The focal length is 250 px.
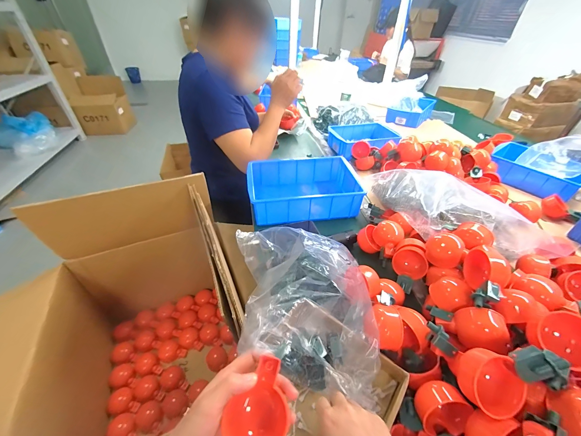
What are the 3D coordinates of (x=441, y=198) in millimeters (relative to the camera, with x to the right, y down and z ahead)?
(365, -47, 598)

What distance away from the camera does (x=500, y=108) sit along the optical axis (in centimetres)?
203.2

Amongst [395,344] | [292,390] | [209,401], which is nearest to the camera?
[209,401]

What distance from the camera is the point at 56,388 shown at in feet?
1.65

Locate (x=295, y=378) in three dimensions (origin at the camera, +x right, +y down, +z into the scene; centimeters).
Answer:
(0.7, 23.5, 36.1)

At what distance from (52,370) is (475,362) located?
29.29 inches

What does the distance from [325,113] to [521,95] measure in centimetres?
179.3

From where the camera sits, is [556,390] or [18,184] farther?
[18,184]

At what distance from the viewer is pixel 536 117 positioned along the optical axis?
5.990ft

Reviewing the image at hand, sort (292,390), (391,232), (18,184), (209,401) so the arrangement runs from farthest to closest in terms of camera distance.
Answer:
(18,184), (391,232), (292,390), (209,401)

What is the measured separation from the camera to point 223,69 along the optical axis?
0.83m

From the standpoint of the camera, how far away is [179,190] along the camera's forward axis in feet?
2.07

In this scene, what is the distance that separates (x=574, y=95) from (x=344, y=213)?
223.8 cm

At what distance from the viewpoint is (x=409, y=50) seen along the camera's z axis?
2.25m

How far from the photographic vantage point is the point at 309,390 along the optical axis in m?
0.36

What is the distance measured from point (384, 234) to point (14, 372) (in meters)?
0.74

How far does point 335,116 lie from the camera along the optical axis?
3.612 feet

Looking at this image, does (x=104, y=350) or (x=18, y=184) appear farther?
(x=18, y=184)

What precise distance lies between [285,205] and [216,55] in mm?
577

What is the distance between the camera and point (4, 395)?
41.6 centimetres

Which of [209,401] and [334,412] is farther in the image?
[334,412]

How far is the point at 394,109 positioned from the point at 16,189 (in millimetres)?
2778

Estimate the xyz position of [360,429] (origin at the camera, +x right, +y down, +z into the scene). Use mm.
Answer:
(71, 216, 252)
